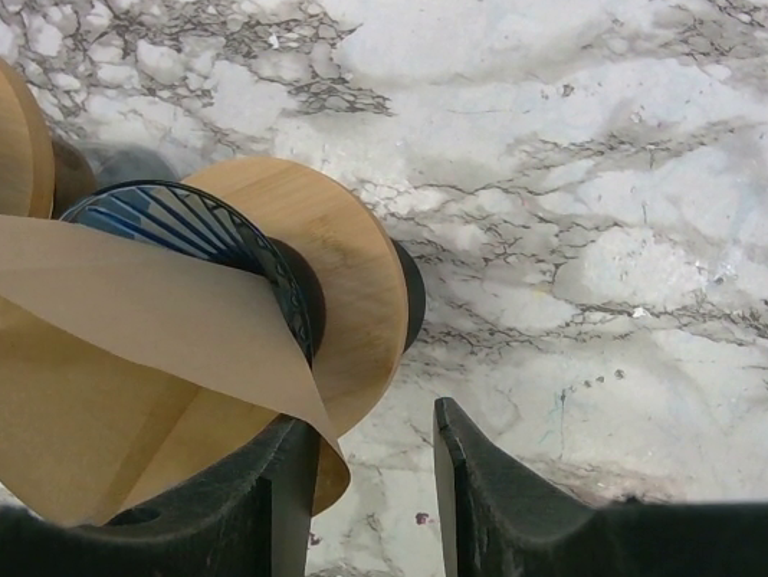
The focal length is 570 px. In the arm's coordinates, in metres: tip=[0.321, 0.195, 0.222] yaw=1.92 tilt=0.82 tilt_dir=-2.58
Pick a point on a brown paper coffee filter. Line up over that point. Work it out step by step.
Brown paper coffee filter: at (62, 367)
Going straight down, the gripper lands at: (466, 344)
Error right in the image ~ -0.081 m
Error up in the image ~ 0.012 m (measured in the arm's xy plane; from this camera angle, the point appears below the landing spot)
Image right, in the arm's axes = (cos(yaw), sin(yaw)) = (cos(1.92), sin(1.92)) = (-0.342, 0.940)
Image up, in the arm's axes = (-sin(yaw), cos(yaw)) = (-0.940, -0.342)
Move = error right * image right + error up * image up = -0.081 * (-0.342, 0.940) + 0.012 * (-0.940, -0.342) = (0.016, -0.080) m
Target = tip + move = (0.321, 0.195) + (0.016, -0.080) = (0.337, 0.115) m
Length of the move = sqrt(0.016**2 + (-0.080)**2) = 0.082 m
Lined up already (within 0.02 m)? 0.082 >= 0.02, so no
